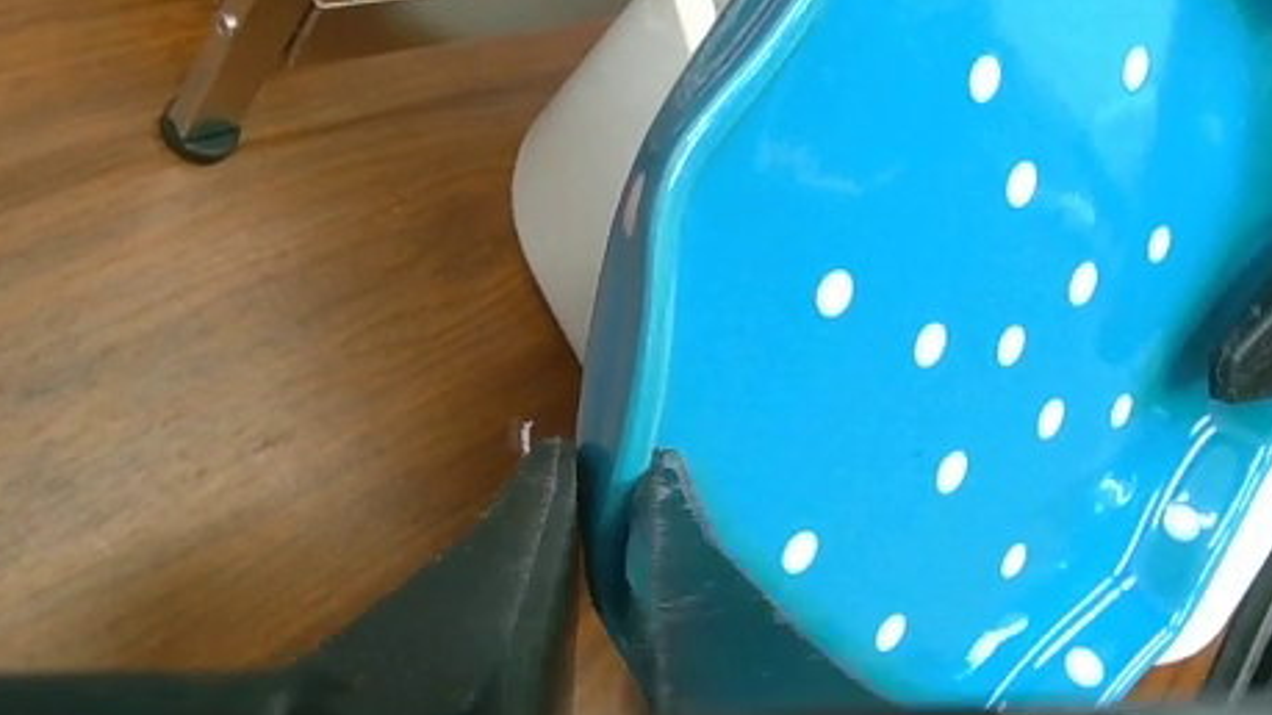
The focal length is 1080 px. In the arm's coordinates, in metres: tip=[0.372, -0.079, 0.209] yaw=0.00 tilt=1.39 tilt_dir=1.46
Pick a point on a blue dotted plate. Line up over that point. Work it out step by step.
Blue dotted plate: at (979, 156)
Where the gripper would land: (220, 679)
Offset right in the picture ≈ 0.055 m
Offset up in the picture ≈ 0.058 m
Picture right, in the arm's axes = (cos(yaw), sin(yaw)) = (cos(0.00), sin(0.00)) = (1.000, 0.000)
Picture up, in the arm's axes = (-sin(yaw), cos(yaw)) = (0.000, 1.000)
Move = offset right * picture right + offset up * picture up = 0.055 * (1.000, 0.000) + 0.058 * (0.000, 1.000) = (0.055, 0.058) m
New position = tip + move = (0.372, -0.079) + (0.055, 0.058) = (0.427, -0.021) m
Distance to move = sqrt(0.055^2 + 0.058^2) = 0.080 m
Lined up to begin with (within 0.02 m)? 0.080 >= 0.02, so no
